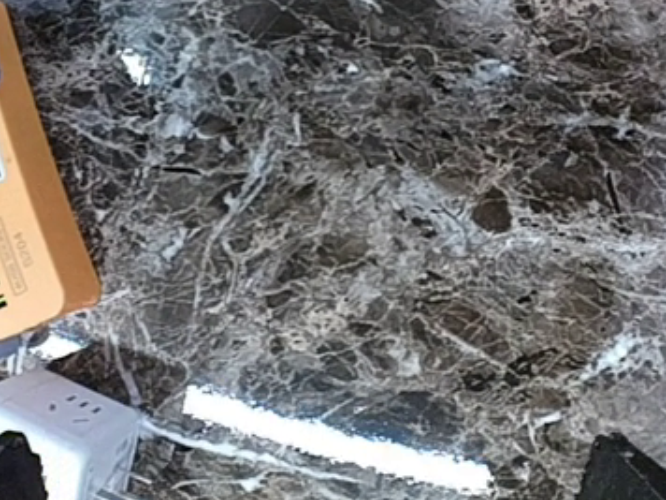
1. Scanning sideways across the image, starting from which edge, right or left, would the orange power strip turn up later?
right
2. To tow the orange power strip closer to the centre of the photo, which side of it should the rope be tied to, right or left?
right
